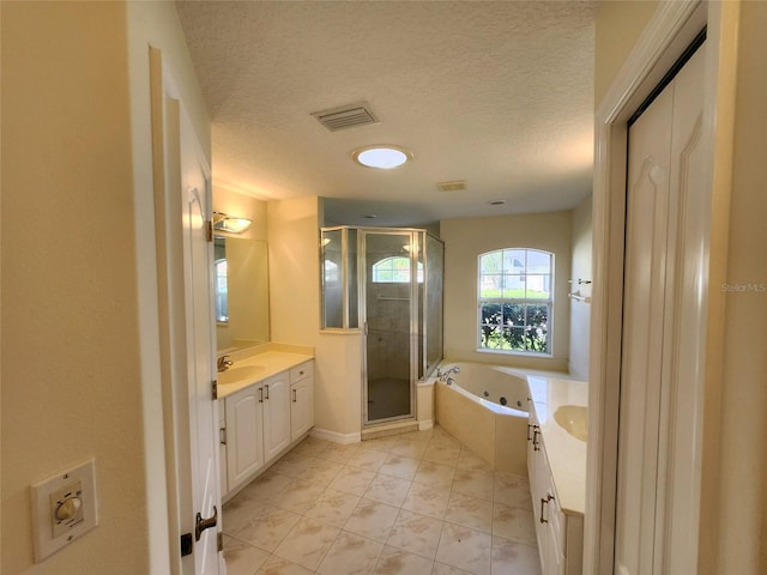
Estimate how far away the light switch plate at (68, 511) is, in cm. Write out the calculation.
Opposite edges: (93, 459), (35, 561)
Real size ~ 19.1 cm
Size in pixels = sqrt((93 - 35)**2 + (561 - 459)**2) = 117 px
Focal length ~ 300 px
Distance from the camera = focal length * real size / size in pixels = 300 * 19.1 / 117 = 49.0 cm
